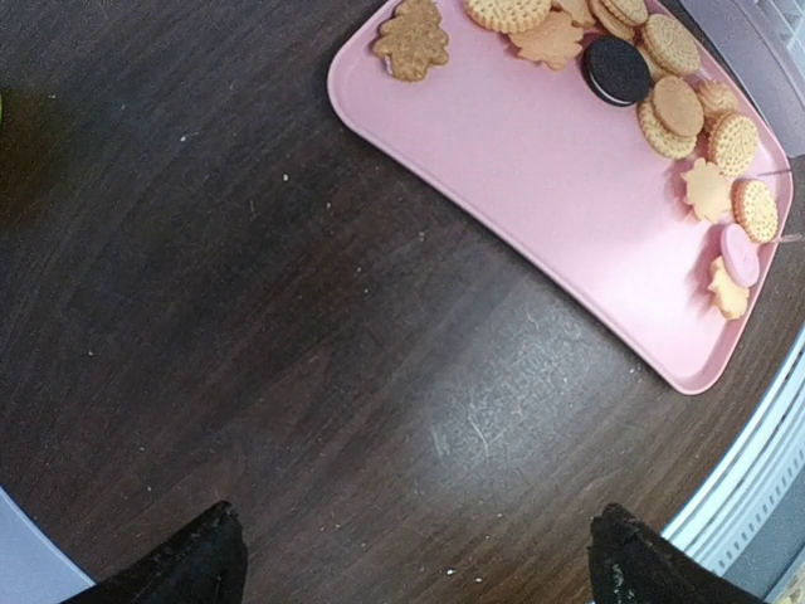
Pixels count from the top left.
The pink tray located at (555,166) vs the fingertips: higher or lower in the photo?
higher
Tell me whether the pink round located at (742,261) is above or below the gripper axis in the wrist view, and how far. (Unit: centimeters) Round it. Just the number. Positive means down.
-3
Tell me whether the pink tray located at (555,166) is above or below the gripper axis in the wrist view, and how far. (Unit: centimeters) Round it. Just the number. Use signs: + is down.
-7
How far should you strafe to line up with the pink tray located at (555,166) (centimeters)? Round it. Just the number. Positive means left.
-8
